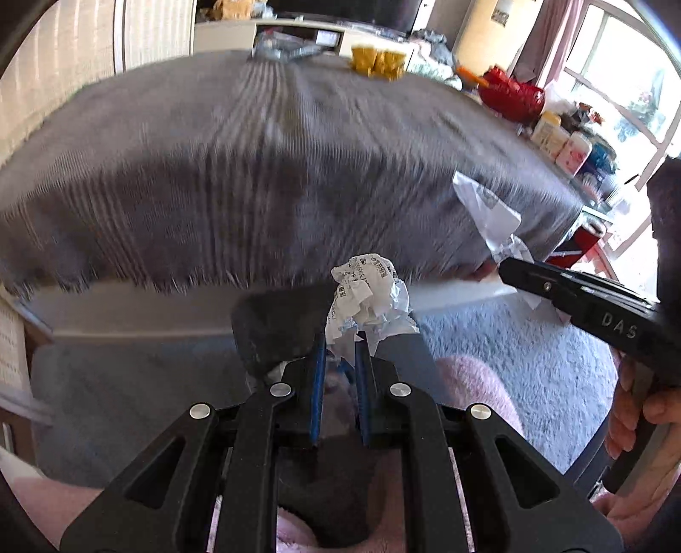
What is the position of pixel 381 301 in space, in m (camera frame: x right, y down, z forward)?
(0.017, 0.012, 0.110)

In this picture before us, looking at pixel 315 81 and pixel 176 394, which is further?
pixel 176 394

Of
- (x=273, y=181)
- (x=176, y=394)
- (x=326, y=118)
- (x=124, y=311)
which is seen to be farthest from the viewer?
(x=176, y=394)

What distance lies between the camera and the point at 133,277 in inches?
8.06

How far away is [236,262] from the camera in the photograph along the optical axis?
0.230 meters

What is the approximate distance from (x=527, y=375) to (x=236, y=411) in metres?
0.737

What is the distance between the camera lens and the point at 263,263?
24.1 centimetres

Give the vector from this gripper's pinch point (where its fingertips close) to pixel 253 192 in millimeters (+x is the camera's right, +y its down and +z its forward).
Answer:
(-62, -93, 42)

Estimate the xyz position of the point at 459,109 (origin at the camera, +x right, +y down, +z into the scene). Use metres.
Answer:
(0.200, -0.279, 0.349)

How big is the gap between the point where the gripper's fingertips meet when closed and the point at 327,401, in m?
0.317

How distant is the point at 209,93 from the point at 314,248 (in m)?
0.201

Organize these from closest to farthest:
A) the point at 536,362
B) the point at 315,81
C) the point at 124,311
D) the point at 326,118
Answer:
the point at 326,118
the point at 315,81
the point at 124,311
the point at 536,362

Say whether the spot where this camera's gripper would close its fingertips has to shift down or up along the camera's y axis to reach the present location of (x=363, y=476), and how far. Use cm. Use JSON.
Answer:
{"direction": "down", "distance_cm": 28.6}

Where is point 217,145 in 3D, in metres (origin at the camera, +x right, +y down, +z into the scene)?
(-0.081, -0.085, 0.144)

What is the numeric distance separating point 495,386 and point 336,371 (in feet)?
0.890

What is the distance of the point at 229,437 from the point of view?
0.062 meters

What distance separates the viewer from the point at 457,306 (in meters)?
0.594

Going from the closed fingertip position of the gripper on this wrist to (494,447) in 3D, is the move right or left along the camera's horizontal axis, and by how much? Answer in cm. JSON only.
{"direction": "right", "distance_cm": 4.0}

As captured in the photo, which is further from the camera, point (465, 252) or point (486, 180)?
point (465, 252)

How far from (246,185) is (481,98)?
713 millimetres

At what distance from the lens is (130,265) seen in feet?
0.625

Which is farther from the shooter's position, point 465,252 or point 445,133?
point 465,252

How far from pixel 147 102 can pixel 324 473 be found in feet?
1.794

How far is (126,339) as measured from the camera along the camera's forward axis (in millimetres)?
354

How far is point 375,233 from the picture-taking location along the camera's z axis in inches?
9.61

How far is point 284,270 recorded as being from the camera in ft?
0.845

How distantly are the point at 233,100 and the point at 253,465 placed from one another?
26.4cm
